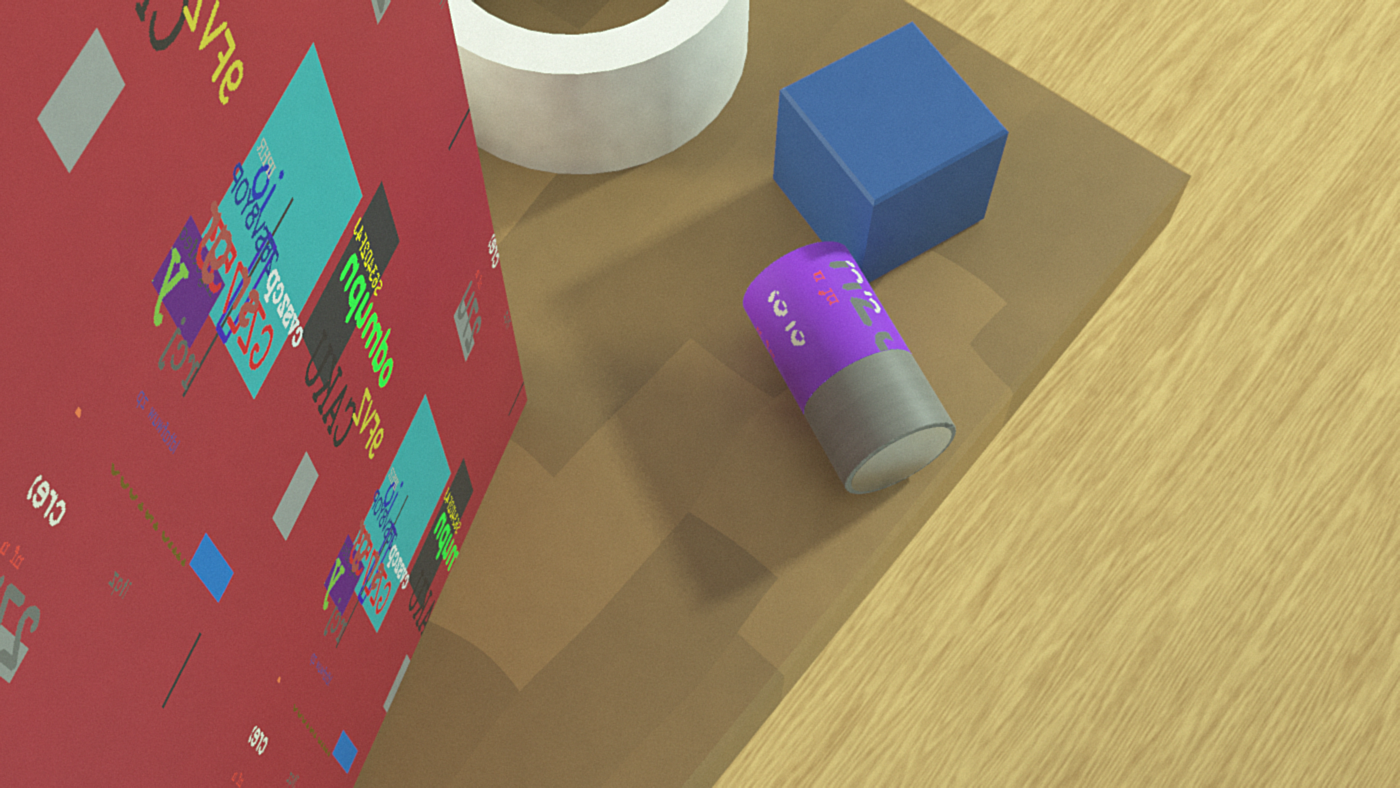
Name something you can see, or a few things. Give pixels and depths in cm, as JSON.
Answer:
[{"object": "cube", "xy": [887, 151], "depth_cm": 44.4}]

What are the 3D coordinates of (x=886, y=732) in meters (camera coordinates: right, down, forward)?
(0.138, 0.251, 1.228)

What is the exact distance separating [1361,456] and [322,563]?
1.16 m

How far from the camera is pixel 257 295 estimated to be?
26.9 cm

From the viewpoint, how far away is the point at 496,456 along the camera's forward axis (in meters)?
0.45

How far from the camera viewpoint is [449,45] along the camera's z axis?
0.32 meters

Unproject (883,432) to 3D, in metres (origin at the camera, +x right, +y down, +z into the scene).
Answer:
(0.047, 0.010, 0.421)

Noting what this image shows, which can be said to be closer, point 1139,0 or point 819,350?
point 819,350

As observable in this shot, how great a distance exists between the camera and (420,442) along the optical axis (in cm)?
37.7

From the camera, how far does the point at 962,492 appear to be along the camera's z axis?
131.6 cm

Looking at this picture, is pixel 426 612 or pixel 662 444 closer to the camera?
pixel 426 612

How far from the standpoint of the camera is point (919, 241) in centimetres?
47.3

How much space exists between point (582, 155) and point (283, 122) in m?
0.23

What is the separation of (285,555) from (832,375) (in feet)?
0.54

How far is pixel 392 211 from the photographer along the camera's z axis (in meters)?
0.32

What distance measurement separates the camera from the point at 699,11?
1.514 feet

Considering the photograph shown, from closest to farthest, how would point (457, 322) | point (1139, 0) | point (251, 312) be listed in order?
1. point (251, 312)
2. point (457, 322)
3. point (1139, 0)

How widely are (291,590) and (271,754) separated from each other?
4.2cm
